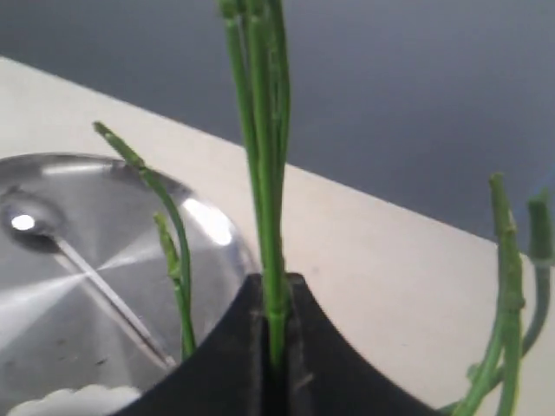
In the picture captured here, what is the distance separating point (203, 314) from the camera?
0.341 meters

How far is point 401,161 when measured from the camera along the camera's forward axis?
28.87 inches

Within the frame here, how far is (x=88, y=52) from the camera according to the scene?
74.5 cm

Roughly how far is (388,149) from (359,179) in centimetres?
7.6

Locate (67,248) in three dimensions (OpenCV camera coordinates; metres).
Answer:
(-0.164, 0.046, 0.339)

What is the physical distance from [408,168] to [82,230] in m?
0.547

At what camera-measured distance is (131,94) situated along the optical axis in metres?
0.772

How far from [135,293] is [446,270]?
0.359m

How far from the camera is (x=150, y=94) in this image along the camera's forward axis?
76.6 cm

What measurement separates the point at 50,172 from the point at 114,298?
5.46 inches

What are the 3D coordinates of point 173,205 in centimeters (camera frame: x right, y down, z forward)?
(-9.6, 1.5, 40.2)

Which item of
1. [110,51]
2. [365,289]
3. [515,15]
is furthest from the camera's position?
[110,51]

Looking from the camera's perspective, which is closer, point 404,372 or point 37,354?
point 37,354

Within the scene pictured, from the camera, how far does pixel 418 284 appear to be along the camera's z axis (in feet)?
1.548

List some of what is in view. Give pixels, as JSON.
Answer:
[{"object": "red flower", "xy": [264, 173]}]

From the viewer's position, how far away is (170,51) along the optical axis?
2.349ft

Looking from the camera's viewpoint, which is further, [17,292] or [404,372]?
[404,372]

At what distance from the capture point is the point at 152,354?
0.988 ft
